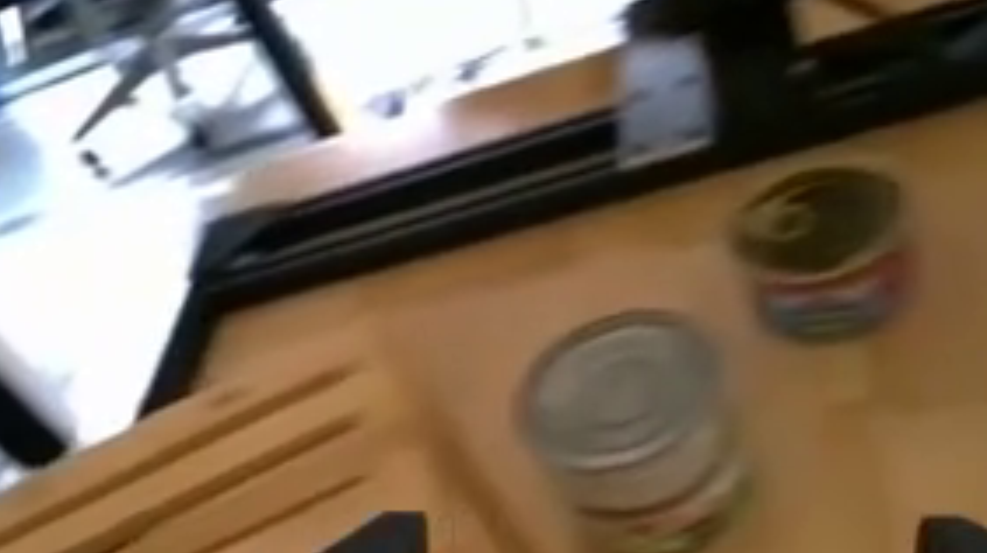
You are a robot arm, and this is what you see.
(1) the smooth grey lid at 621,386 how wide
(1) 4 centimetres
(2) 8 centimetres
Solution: (2) 8 centimetres
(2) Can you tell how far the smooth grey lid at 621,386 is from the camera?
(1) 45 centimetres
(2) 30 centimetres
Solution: (1) 45 centimetres
